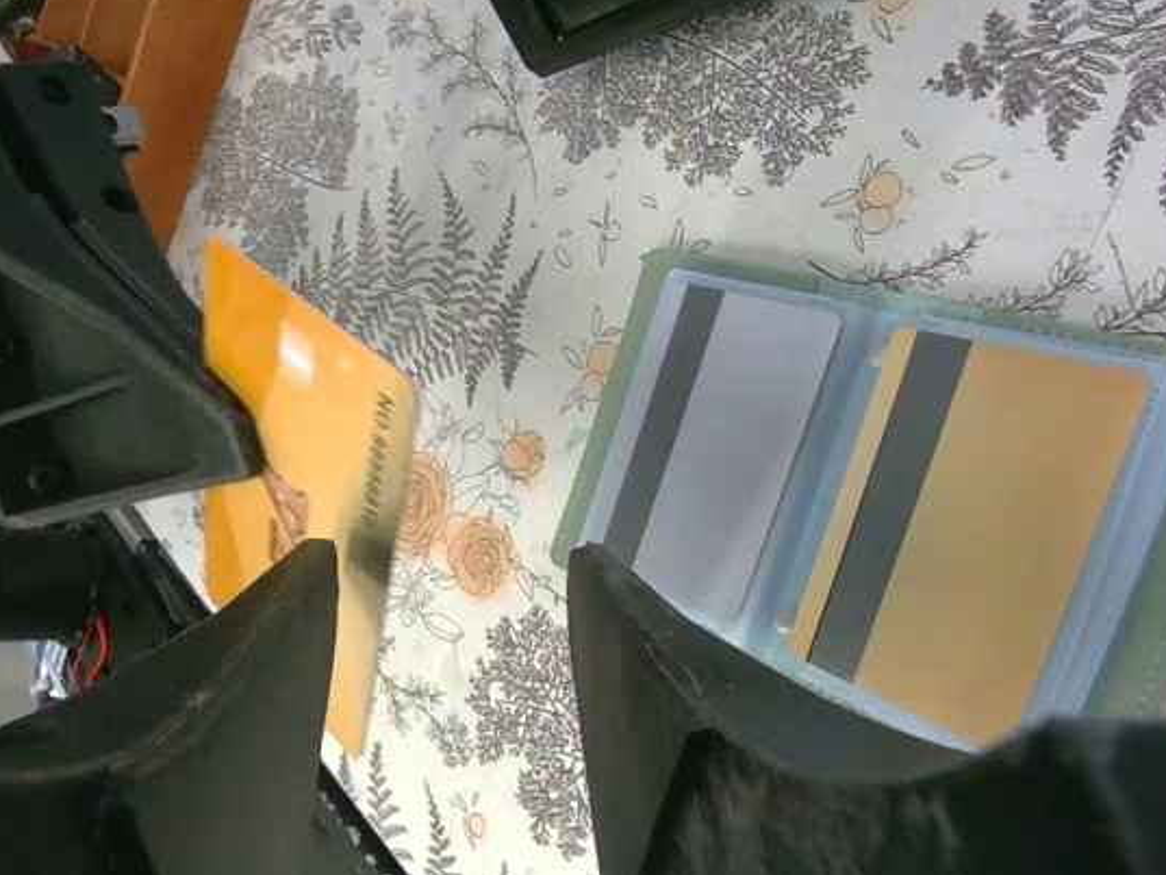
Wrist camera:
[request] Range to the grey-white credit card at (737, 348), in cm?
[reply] Close to 25.7 cm.
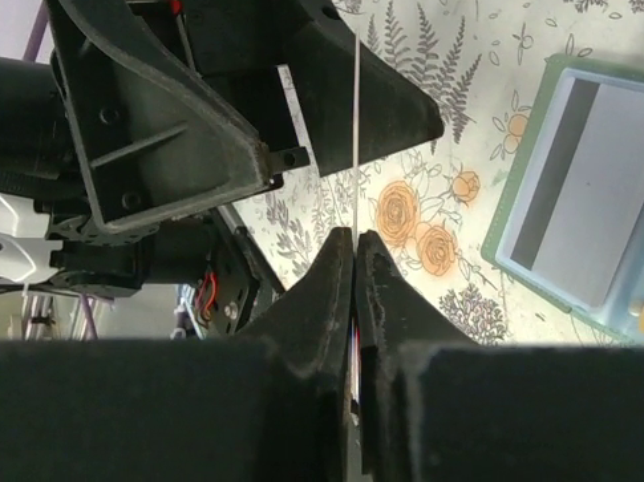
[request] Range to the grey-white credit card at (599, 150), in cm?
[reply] Close to 23.3 cm.
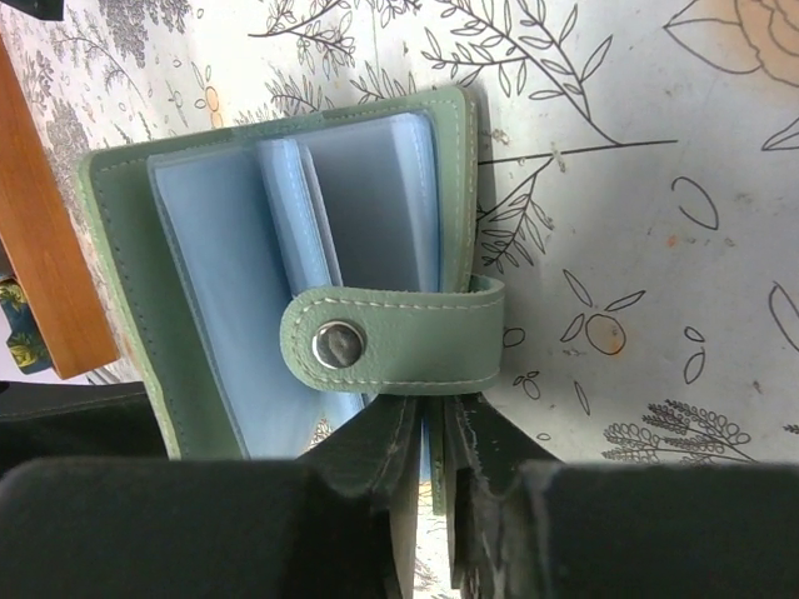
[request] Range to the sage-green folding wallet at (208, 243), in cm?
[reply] Close to 11.2 cm.
